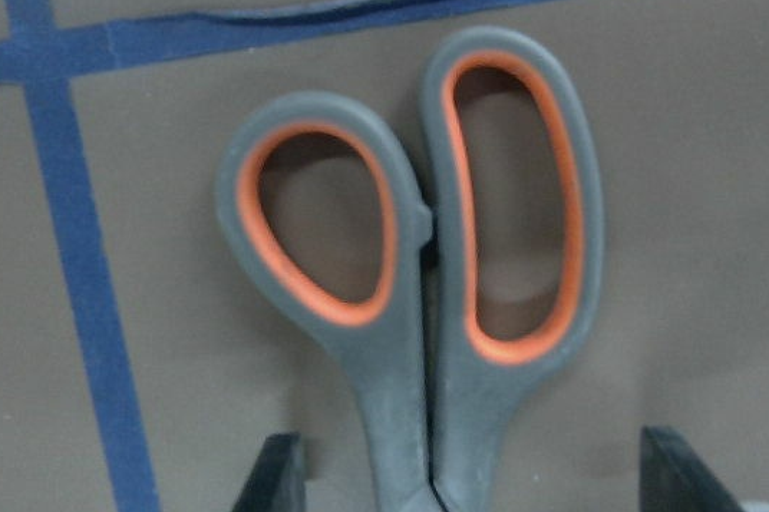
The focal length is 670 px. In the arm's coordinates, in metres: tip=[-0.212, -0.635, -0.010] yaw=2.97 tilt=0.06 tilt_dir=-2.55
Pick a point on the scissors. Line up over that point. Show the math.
Scissors: pixel (459, 380)
Going straight down, the gripper lands at: (468, 457)
Gap right in the picture ≈ -0.003 m
Gap up in the picture ≈ 0.024 m
Picture right, in the arm's axes = (cos(yaw), sin(yaw)) = (cos(2.97), sin(2.97)) = (-0.985, 0.171)
Picture up, in the arm's axes = (-sin(yaw), cos(yaw)) = (-0.171, -0.985)
Move = gap right × picture right + gap up × picture up = -0.003 × (-0.985, 0.171) + 0.024 × (-0.171, -0.985) = (-0.001, -0.024) m
New position = tip + move = (-0.212, -0.635) + (-0.001, -0.024) = (-0.213, -0.659) m
Distance to move = √((-0.001)² + (-0.024)²) = 0.024 m
Lined up to begin with (within 0.02 m)? 0.024 ≥ 0.02, so no
